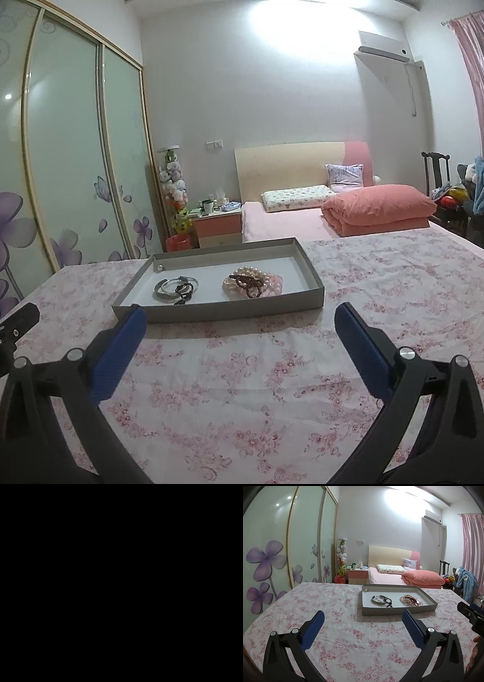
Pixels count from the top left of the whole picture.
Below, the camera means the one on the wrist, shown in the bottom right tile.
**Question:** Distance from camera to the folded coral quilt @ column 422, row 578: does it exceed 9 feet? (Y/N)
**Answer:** N

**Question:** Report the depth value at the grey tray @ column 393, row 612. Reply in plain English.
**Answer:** Maybe 1.0 feet.

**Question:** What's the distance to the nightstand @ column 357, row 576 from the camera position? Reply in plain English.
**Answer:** Somewhere near 7.0 feet.

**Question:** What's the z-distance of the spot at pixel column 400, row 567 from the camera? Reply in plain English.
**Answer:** About 6.9 feet from the camera.

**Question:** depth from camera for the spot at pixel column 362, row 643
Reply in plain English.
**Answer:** Its depth is about 0.6 feet.

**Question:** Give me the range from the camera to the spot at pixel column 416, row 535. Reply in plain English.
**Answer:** The depth is 6.8 feet.

